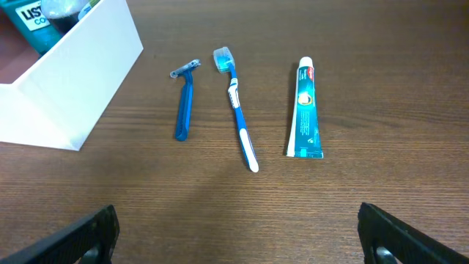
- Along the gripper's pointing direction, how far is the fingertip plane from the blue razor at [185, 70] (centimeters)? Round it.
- approx. 26 cm
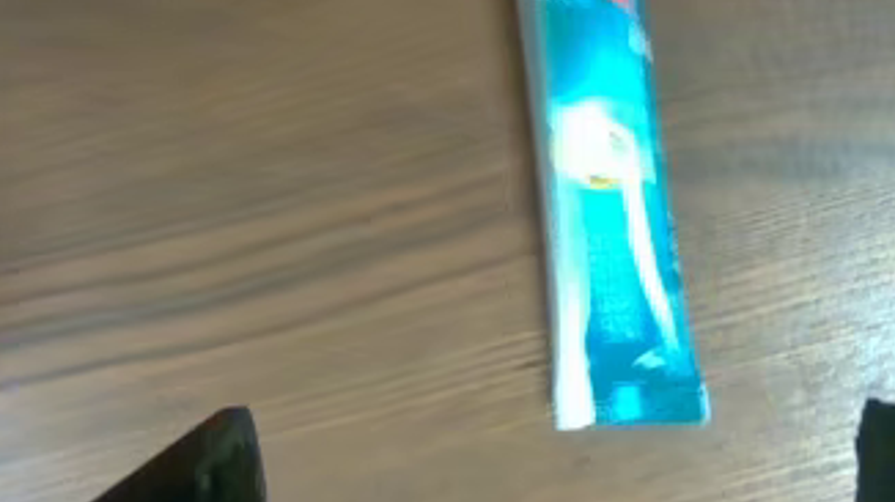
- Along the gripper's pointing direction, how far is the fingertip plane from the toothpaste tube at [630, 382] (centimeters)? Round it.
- approx. 10 cm
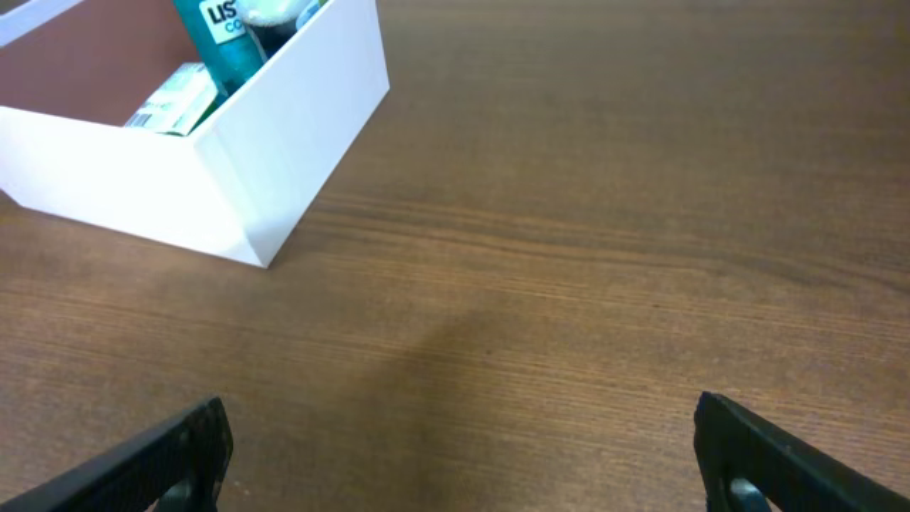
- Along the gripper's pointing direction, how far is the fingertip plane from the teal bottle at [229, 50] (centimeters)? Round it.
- approx. 24 cm
